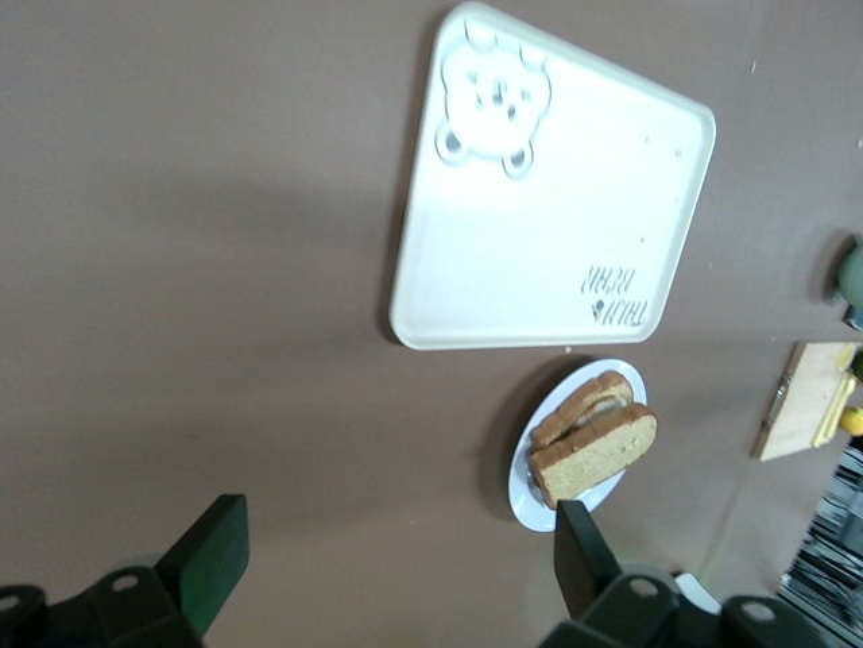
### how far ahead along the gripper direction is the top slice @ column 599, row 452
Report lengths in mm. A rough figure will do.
372 millimetres.

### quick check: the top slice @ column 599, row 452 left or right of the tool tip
Right.

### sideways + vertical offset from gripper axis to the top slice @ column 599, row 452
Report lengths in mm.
Right by 180 millimetres, then down by 99 millimetres.

